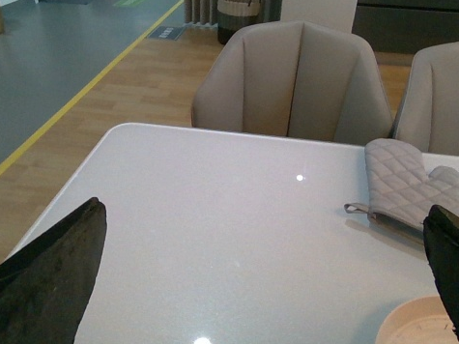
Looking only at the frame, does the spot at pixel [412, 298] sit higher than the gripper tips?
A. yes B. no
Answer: B
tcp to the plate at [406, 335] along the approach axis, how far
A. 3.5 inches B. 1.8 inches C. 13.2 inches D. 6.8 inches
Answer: D
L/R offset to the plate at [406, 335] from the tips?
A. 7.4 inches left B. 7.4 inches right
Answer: B
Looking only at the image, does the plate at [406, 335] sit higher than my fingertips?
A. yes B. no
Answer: B
